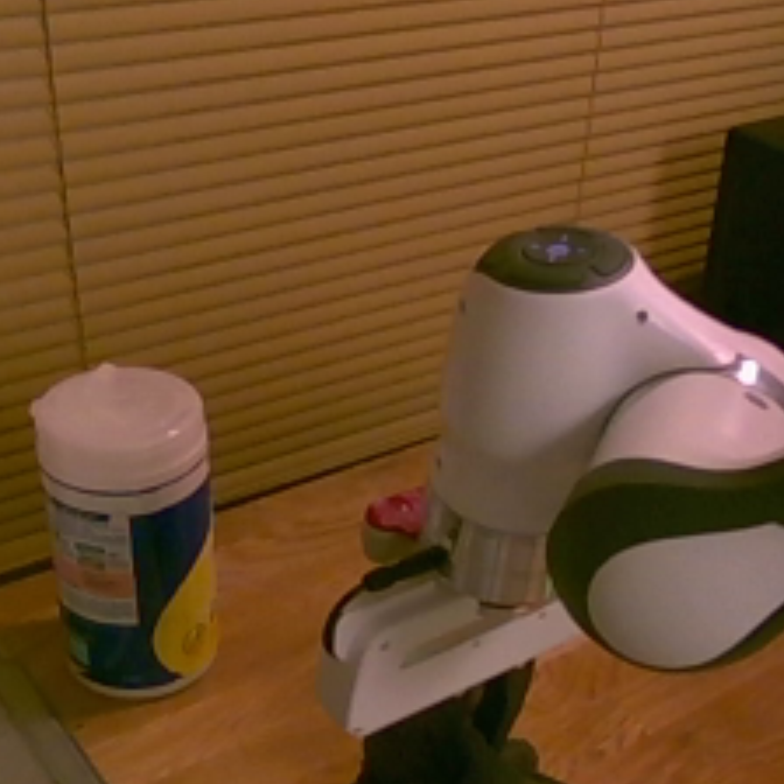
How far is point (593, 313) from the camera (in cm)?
60.4
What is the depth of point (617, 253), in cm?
62.3
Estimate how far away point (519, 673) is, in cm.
79.0
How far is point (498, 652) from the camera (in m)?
0.75
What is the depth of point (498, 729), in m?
0.81
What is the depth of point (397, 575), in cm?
68.2
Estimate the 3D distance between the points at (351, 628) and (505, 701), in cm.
14.7
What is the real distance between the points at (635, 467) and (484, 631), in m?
0.20
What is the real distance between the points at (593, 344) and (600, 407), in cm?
3.6
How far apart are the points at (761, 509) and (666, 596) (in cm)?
5.2
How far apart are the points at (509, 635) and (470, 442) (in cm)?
14.1
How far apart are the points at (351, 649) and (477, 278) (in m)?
0.20
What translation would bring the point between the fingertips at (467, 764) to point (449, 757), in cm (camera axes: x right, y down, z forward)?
-1.0, -0.8, -1.9
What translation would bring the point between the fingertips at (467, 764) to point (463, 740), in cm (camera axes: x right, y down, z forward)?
-0.1, -2.2, -4.1
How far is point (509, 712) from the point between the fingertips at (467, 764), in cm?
5.2
